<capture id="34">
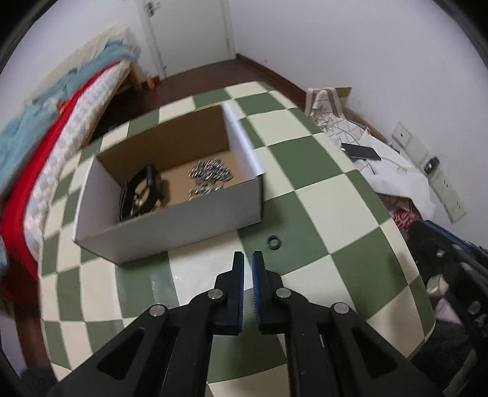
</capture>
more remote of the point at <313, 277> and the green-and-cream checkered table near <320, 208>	green-and-cream checkered table near <320, 208>
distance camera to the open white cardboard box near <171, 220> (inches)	5.3
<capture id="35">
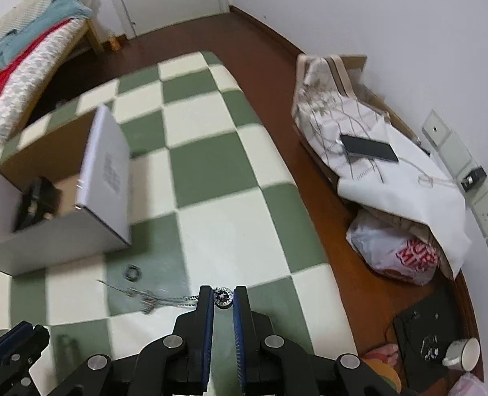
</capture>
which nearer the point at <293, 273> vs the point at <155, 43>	point at <293, 273>
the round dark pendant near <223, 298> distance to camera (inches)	4.8
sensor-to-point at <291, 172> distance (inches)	30.5
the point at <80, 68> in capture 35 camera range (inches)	59.2
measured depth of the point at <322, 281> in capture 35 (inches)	6.7
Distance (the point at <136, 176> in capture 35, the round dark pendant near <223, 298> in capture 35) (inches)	6.6
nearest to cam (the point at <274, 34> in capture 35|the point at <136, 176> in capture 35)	point at <136, 176> in capture 35
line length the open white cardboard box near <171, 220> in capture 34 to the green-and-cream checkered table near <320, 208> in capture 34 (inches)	5.9
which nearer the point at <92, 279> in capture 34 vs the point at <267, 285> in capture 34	point at <267, 285> in capture 34
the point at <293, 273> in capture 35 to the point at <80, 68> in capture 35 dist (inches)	88.0
